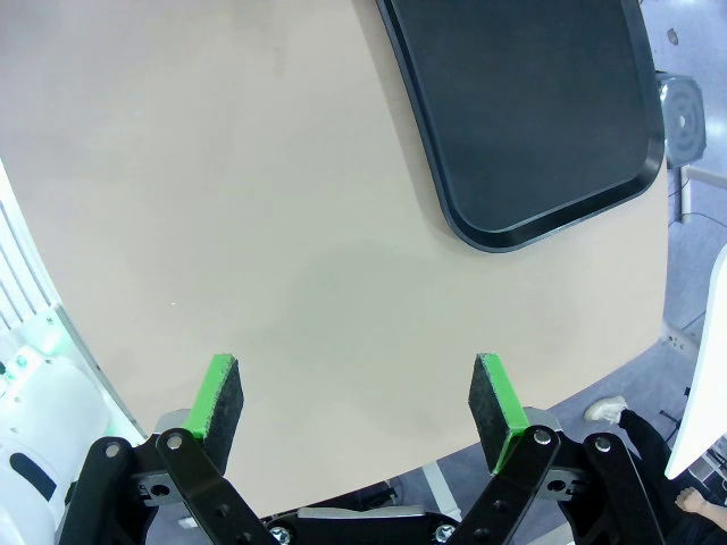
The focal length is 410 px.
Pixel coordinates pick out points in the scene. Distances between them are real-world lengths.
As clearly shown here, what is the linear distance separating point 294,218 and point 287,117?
0.243 feet

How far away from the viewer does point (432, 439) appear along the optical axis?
411 millimetres

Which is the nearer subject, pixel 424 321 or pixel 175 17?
pixel 175 17

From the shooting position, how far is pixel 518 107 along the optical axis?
0.29 meters

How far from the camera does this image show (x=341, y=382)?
35.8cm

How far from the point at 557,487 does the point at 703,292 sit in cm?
241.1

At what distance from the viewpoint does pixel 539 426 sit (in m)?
0.09

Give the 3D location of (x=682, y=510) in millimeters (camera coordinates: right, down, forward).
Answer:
(1291, 926, 1109)

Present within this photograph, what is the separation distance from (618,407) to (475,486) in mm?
833

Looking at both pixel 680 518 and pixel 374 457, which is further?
pixel 680 518

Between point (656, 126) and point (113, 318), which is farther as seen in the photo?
point (656, 126)

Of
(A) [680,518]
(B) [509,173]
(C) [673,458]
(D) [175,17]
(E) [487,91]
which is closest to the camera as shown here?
(D) [175,17]

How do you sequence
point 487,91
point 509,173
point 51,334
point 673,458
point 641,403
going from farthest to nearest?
point 641,403 > point 673,458 > point 51,334 > point 509,173 > point 487,91

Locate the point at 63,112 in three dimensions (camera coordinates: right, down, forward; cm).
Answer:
(-22.3, -12.6, 22.6)

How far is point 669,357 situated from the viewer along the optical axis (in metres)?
1.81

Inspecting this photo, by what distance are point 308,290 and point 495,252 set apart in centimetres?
15.6

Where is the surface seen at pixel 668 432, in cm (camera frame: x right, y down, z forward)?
(210.2, 103.4, 214.7)

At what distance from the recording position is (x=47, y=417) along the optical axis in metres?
0.34

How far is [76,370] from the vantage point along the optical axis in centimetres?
41.6

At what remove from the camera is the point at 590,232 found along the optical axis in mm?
358

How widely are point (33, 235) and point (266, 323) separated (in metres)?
0.21

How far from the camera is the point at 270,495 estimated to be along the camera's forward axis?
1.304ft

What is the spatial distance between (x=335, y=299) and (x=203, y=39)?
222 millimetres
